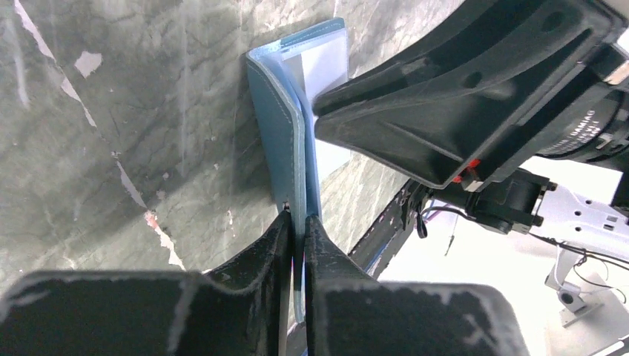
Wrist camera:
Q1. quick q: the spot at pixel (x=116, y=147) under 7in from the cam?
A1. Yes

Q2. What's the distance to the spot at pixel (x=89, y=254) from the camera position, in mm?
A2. 128mm

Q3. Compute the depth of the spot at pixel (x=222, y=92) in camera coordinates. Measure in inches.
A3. 6in

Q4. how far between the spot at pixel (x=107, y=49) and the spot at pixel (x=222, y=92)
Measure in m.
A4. 0.05m

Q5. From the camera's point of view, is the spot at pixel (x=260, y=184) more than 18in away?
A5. No

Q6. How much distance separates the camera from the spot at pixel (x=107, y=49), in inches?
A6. 4in

